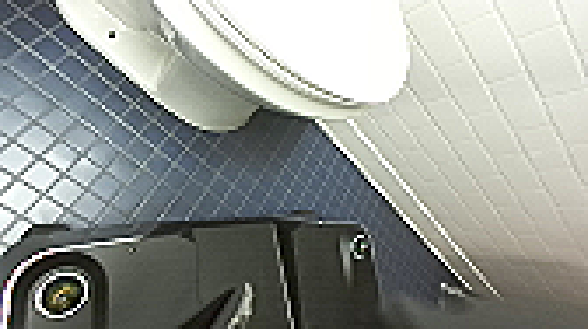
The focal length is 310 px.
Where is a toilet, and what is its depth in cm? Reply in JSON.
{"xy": [225, 57], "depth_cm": 41.7}
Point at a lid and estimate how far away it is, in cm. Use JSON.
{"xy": [327, 43], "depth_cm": 47.4}
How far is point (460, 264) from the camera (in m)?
1.418
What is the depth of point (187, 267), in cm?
49.9
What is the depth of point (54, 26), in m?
0.672
